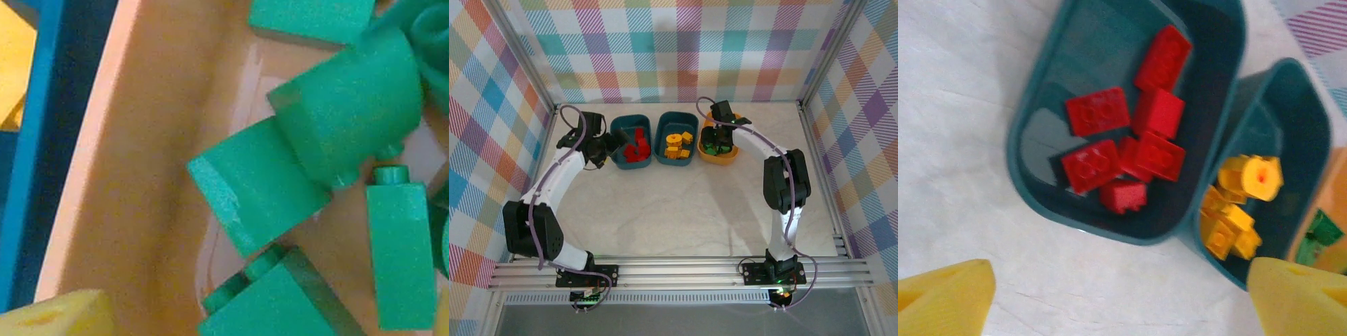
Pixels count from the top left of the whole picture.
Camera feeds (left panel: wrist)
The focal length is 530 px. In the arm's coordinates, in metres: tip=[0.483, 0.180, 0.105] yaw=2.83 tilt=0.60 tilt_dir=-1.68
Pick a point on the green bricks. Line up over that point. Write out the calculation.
Green bricks: pixel (351, 109)
Spot straight below the gripper: (297, 269)
Gap right in the picture ~ 0.015 m
Gap up in the picture ~ 0.042 m
Picture right, in the arm's axes = (cos(yaw), sin(yaw)) = (cos(2.83), sin(2.83)) = (-0.952, 0.307)
Picture up, in the arm's axes = (-sin(yaw), cos(yaw)) = (-0.307, -0.952)
Move = gap right * picture right + gap up * picture up = 0.015 * (-0.952, 0.307) + 0.042 * (-0.307, -0.952) = (-0.027, -0.035) m
Target = tip + move = (0.483, 0.180) + (-0.027, -0.035) = (0.456, 0.145) m
Distance to move = sqrt((-0.027)**2 + (-0.035)**2) = 0.044 m
Already lined up (within 0.02 m)? 0.044 >= 0.02, so no
